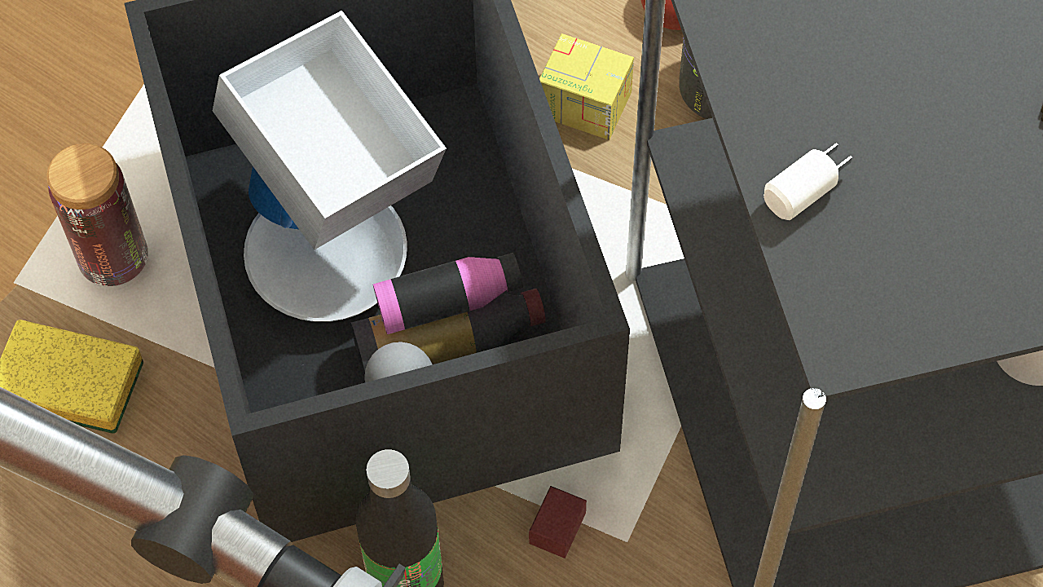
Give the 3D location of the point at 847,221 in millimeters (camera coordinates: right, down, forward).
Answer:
(205, -45, 1285)

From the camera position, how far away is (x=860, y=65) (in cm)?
134.1

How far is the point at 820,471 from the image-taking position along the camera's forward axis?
143.9 cm

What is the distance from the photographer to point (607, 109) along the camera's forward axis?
1.798 meters

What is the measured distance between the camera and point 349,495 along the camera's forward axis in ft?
5.284

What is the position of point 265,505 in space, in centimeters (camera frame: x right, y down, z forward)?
(-19.9, 16.4, 158.0)

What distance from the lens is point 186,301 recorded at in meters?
1.765

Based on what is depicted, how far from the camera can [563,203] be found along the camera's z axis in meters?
1.563

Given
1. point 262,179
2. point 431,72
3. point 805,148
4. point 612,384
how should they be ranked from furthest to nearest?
1. point 431,72
2. point 262,179
3. point 612,384
4. point 805,148

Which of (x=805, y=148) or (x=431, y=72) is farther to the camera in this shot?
(x=431, y=72)

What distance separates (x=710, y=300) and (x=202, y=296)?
37.7 centimetres

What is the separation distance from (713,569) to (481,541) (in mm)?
189

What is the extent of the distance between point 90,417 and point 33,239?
1093 mm

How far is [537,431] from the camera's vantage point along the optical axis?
1.610 m

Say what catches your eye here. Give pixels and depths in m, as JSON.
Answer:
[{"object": "bottle", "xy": [445, 290], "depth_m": 1.655}, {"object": "sponge", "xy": [71, 373], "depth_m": 1.703}]

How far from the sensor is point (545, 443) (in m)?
1.634

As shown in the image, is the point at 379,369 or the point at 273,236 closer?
the point at 379,369

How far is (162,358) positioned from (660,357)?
42.4 centimetres
